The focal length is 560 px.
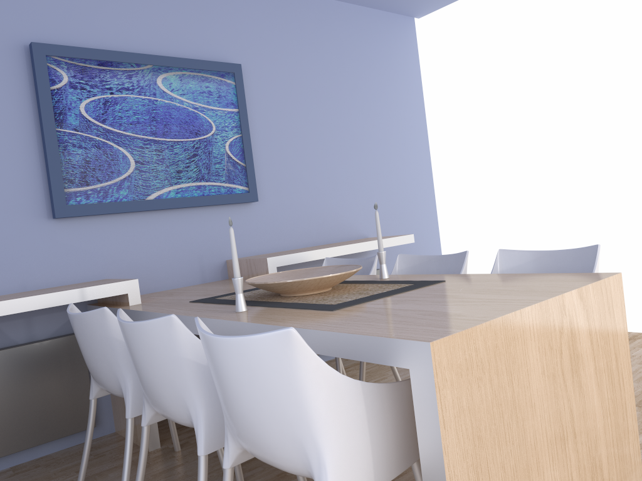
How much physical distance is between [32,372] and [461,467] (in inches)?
90.1

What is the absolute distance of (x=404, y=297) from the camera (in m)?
1.89

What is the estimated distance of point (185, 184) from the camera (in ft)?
10.9

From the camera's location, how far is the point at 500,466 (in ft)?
4.40

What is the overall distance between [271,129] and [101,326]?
2123 millimetres

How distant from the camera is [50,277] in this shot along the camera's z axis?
2886mm

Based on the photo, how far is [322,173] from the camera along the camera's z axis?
412 centimetres

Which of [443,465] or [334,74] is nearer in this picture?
[443,465]

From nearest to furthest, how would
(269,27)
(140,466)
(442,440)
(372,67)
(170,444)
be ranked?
1. (442,440)
2. (140,466)
3. (170,444)
4. (269,27)
5. (372,67)

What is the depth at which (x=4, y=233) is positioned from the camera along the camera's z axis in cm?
276

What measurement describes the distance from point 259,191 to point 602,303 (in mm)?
2445

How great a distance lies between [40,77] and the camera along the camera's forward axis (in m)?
2.84

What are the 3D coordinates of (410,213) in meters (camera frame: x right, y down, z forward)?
(0.76, -0.23, 4.72)

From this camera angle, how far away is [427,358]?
121 centimetres

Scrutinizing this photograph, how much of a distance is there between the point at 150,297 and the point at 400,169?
2.50 meters

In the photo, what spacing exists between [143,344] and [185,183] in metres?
1.78

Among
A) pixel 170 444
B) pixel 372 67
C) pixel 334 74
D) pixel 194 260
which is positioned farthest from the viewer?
pixel 372 67

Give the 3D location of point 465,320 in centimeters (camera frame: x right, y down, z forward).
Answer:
(36, 20, 138)

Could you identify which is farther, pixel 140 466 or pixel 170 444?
pixel 170 444

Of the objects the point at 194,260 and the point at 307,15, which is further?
the point at 307,15

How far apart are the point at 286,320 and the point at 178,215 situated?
1869mm

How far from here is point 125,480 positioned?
6.70 ft

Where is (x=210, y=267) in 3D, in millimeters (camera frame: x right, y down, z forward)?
(-693, 167, 3481)
